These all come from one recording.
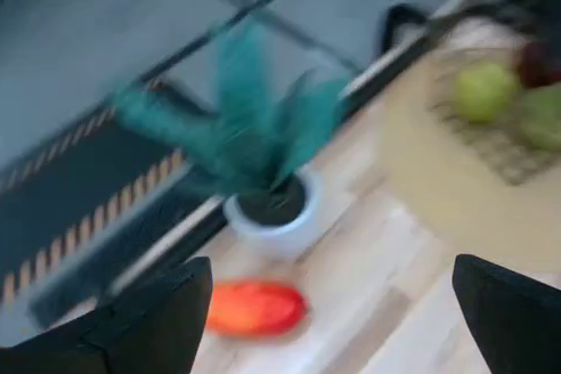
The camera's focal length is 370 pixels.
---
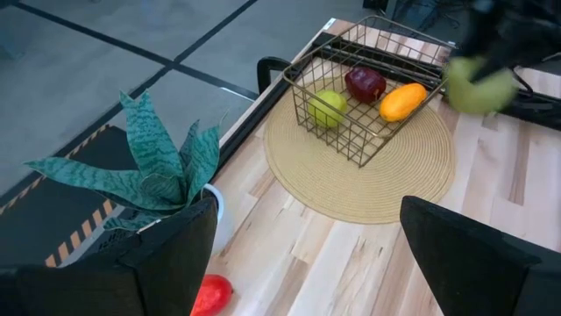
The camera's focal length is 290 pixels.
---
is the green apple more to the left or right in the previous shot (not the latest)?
Right.
